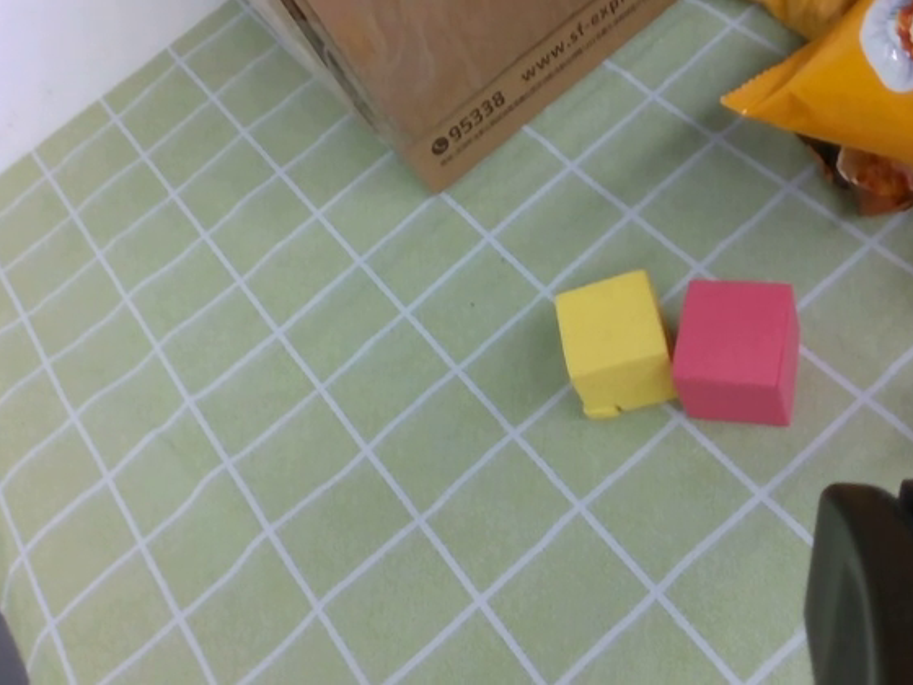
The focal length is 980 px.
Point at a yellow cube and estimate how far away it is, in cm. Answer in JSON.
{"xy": [610, 322], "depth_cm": 34.6}
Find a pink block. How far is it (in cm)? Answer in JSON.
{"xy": [737, 349], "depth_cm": 32.4}
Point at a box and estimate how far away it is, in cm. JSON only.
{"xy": [450, 17], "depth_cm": 37.9}
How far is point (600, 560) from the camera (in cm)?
34.1
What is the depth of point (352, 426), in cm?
40.2
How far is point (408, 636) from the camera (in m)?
0.35
